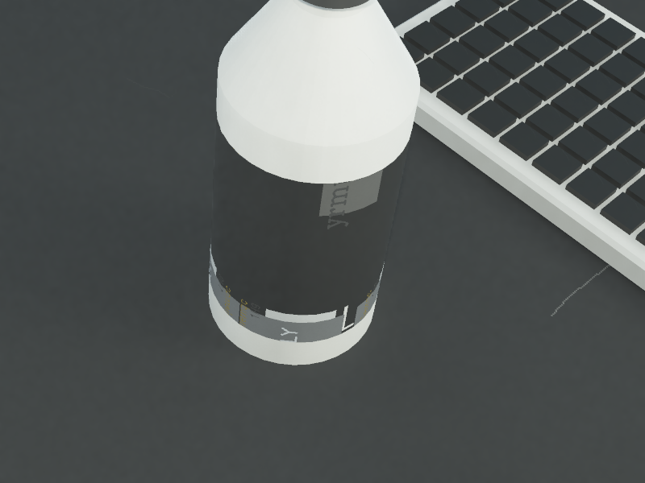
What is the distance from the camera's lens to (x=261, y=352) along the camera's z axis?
1.565 feet

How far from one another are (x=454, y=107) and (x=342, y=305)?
145 millimetres

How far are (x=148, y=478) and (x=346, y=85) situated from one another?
162mm

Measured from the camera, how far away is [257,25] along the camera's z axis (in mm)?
393

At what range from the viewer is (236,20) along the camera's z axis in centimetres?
61.2

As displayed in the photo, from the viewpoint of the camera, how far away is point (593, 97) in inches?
22.70

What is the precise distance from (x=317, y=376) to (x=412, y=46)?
18.7cm

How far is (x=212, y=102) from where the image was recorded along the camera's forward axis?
1.877 ft

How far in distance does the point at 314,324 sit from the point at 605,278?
0.141 metres

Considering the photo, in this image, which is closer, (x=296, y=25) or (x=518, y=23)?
(x=296, y=25)

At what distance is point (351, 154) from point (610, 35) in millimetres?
261

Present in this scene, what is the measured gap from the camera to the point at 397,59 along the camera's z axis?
0.397m

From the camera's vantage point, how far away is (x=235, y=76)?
1.301ft

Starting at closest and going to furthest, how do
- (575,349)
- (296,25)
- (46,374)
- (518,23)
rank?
(296,25) → (46,374) → (575,349) → (518,23)

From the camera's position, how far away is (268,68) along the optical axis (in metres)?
0.386

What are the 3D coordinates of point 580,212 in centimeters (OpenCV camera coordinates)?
(11.1, -1.3, 52.9)

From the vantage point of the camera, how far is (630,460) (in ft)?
1.528

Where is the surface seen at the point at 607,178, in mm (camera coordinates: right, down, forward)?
(126, -28, 542)

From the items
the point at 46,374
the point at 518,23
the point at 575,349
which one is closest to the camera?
the point at 46,374

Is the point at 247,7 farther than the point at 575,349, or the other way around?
the point at 247,7

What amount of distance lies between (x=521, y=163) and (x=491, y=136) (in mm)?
20

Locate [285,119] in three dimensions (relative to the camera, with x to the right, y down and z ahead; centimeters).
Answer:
(-1.2, -3.8, 38.7)

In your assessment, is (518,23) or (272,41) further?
(518,23)
